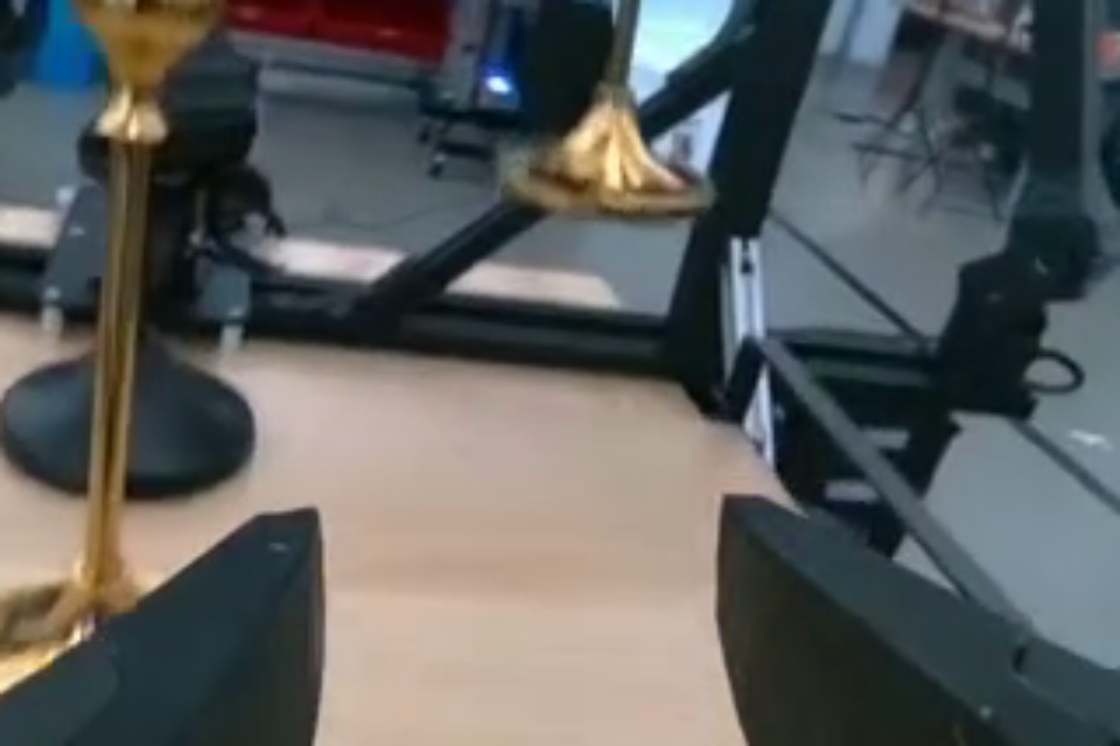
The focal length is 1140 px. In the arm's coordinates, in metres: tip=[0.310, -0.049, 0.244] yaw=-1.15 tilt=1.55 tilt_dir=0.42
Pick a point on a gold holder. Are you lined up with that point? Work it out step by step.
Gold holder: pixel (120, 243)
Spot straight below the gripper: below the picture
Offset right in the picture ≈ -0.063 m
Offset up in the picture ≈ 0.094 m
Picture right, in the arm's axes = (cos(yaw), sin(yaw)) = (cos(-1.15), sin(-1.15)) = (0.408, -0.913)
Picture up, in the arm's axes = (-sin(yaw), cos(yaw)) = (0.913, 0.408)
Move = offset right * picture right + offset up * picture up = -0.063 * (0.408, -0.913) + 0.094 * (0.913, 0.408) = (0.060, 0.096) m
New position = tip + move = (0.310, -0.049) + (0.060, 0.096) = (0.370, 0.047) m
Length of the move = sqrt(0.060^2 + 0.096^2) = 0.113 m
Lined up (within 0.02 m)? 0.113 >= 0.02, so no
